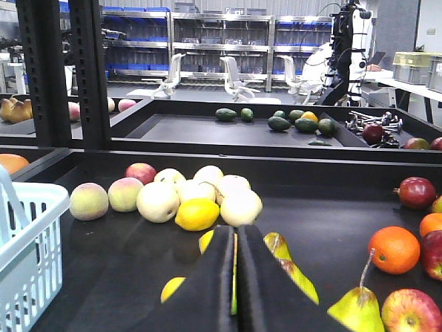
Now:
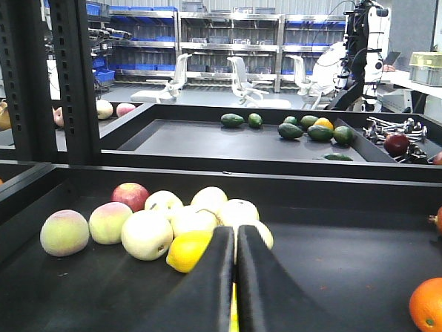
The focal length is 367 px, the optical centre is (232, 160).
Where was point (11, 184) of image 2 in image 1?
[37, 164]
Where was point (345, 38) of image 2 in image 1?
[332, 39]
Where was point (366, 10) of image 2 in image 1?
[351, 12]
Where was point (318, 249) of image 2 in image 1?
[300, 214]
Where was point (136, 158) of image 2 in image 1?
[142, 144]
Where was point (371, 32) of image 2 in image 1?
[355, 33]
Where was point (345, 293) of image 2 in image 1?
[320, 244]
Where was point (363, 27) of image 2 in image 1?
[348, 29]
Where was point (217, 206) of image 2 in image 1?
[216, 180]
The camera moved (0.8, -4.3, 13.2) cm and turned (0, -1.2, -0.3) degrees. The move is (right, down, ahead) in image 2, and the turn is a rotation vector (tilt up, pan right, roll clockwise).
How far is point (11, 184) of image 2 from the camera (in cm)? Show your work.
Same point in image 1: (37, 164)
Lens distortion: small
Without the rotation = (37, 164) rotated by (0, 1.2, 0.3) degrees = (47, 163)
Disparity in x = 47 − 11 = 36 px
Pixels from centre = 47 − 232 = -185 px
Depth = (focal length × move right − pixels from centre × move ahead) ÷ disparity = (367 × 0.8 − (-185) × 13.2) ÷ 36 = (293.6 − (-2442)) ÷ 36 = 2735.6 ÷ 36 = 76.0 cm
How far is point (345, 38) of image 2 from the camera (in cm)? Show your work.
Same point in image 1: (332, 39)
Lens distortion: small
Without the rotation = (332, 39) rotated by (0, 1.2, 0.3) degrees = (341, 39)
Disparity in x = 341 − 345 = -4 px, too small to triangulate
Estimated depth ≈ 252.1 cm
